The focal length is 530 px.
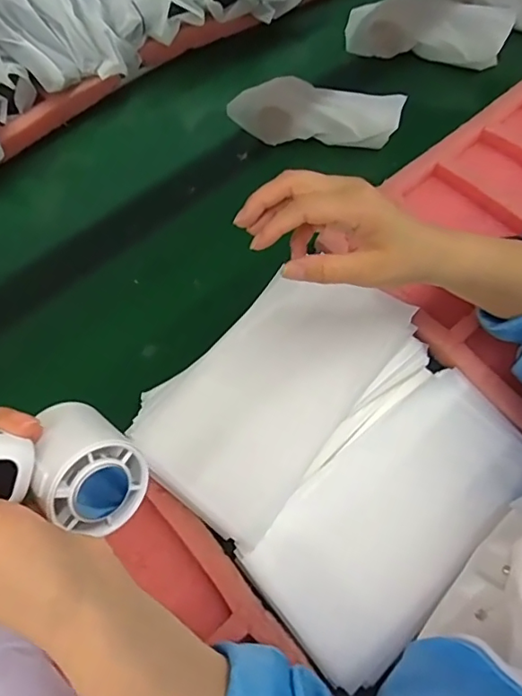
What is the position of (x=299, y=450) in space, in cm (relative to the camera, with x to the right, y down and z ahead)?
(3.1, 8.4, 45.3)

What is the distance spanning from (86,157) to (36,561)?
0.64m

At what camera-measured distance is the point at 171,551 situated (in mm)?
440

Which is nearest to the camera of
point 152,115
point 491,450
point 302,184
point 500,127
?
point 302,184

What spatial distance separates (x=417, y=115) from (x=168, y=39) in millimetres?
394

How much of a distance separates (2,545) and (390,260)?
10.84 inches

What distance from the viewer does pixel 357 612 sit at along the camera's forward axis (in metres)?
0.40

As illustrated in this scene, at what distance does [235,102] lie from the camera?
0.60 m

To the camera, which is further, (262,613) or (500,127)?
(500,127)

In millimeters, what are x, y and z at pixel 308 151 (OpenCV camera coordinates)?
(58, -240, 635)

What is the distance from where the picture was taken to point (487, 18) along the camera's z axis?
64.3cm

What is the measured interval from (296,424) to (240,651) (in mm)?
178

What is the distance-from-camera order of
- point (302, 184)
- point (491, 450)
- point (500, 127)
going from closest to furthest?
point (302, 184), point (491, 450), point (500, 127)

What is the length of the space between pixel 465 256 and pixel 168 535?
0.32 metres

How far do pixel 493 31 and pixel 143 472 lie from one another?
0.68 m

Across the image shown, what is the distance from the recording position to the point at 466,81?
74.0 cm

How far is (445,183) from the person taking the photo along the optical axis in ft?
1.90

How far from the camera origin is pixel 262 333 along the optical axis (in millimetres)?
475

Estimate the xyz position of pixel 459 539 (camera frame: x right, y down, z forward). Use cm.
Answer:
(15.1, 14.5, 42.6)

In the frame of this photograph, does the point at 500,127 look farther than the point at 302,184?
Yes

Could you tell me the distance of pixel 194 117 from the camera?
30.78 inches

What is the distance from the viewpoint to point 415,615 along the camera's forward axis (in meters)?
0.40
